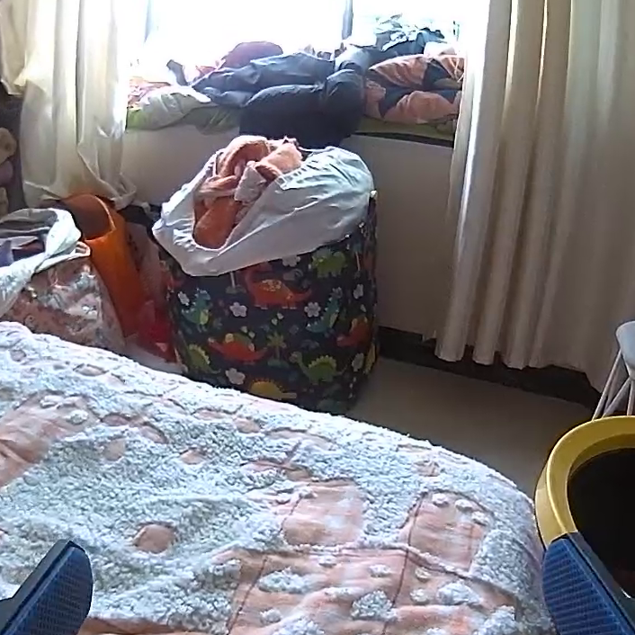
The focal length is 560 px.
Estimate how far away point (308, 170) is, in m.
1.13
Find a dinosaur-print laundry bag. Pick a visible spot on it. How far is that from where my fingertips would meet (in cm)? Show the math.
Where the fingertips would meet: pixel (308, 542), depth ≈ 13.1 cm
Dinosaur-print laundry bag: pixel (288, 329), depth ≈ 120.6 cm
Ahead = object depth − fingertip depth = 120.6 − 13.1 = 107.5 cm
Right of the fingertips ≈ -4.6 cm
Down from the fingertips ≈ -18.3 cm
Total distance = √(ahead² + right² + down²) = √(107.5² + (-4.6)² + (-18.3)²) = 109.1 cm
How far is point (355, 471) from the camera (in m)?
0.37
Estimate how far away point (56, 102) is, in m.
1.41
